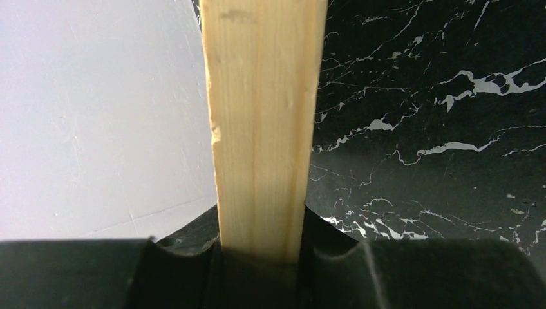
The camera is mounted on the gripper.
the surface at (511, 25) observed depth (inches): 7
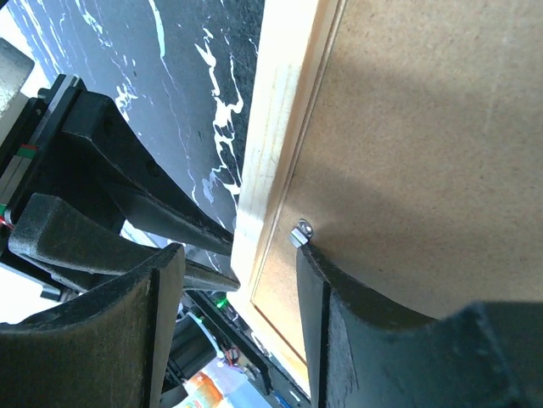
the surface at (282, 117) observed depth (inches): 5
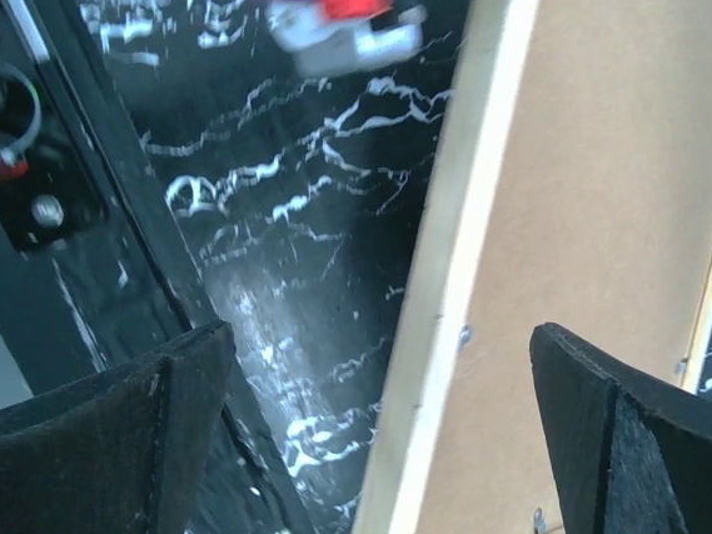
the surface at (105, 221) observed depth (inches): 17
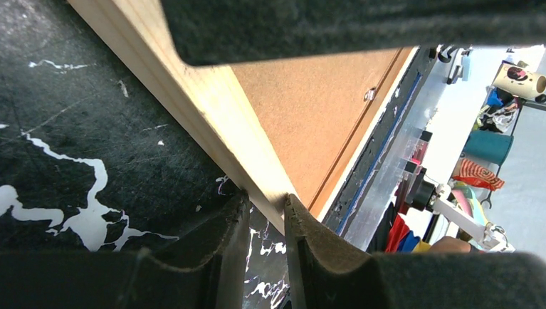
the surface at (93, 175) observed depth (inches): 3
